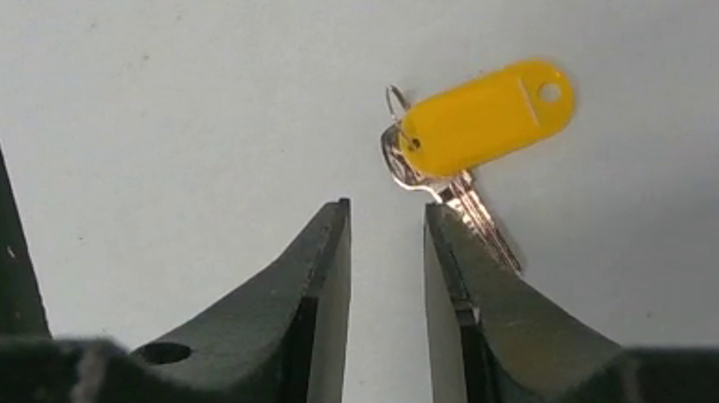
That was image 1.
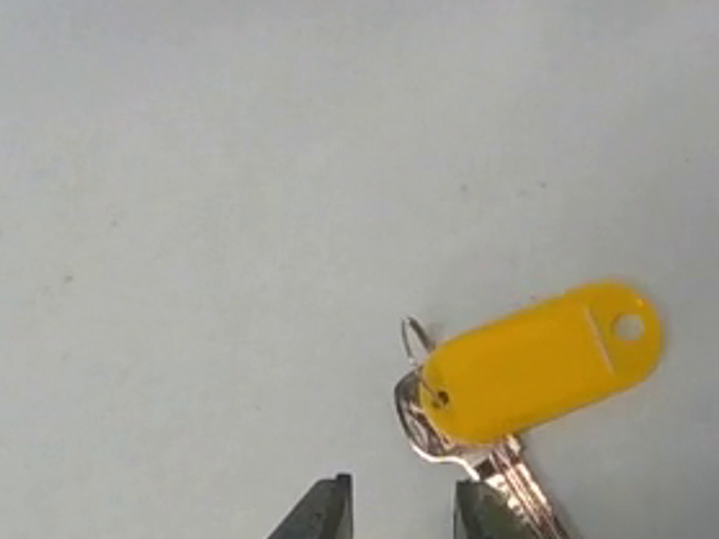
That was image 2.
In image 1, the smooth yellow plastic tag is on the right.
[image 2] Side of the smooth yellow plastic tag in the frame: right.
